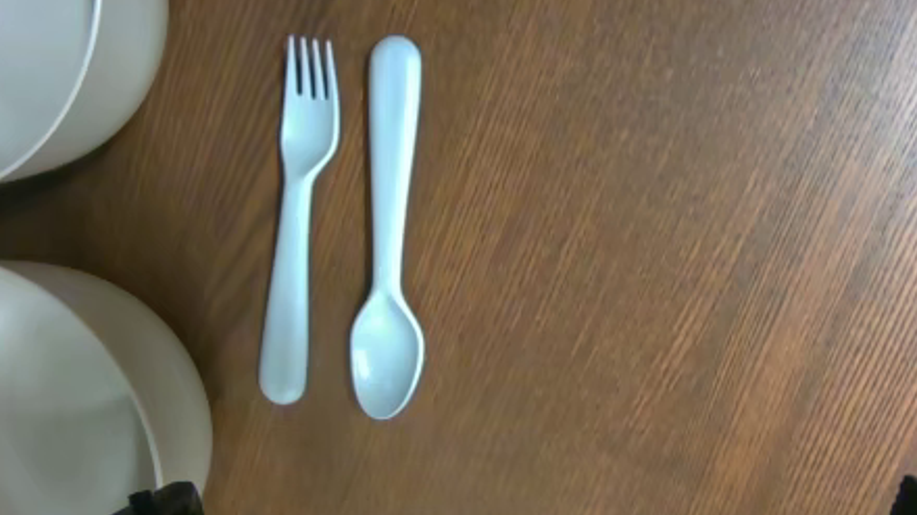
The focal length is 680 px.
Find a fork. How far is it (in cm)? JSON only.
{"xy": [309, 136], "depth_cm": 28.9}
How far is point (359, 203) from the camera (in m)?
0.295
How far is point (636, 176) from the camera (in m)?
0.279
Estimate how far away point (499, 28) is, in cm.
27.7
